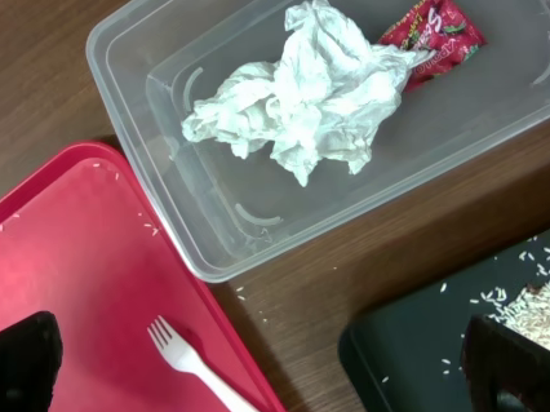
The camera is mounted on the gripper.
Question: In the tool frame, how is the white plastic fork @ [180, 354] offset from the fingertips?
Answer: 7.0 centimetres left, then 21.1 centimetres down, then 18.9 centimetres forward

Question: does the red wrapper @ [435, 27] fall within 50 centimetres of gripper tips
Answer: Yep

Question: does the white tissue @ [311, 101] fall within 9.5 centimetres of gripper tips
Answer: Nope

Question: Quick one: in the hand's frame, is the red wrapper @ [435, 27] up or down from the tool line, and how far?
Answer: 4.5 centimetres up

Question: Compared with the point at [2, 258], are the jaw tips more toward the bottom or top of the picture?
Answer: Bottom

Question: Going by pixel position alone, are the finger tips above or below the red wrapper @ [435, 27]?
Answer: Below

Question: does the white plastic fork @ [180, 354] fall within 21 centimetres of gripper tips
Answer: Nope

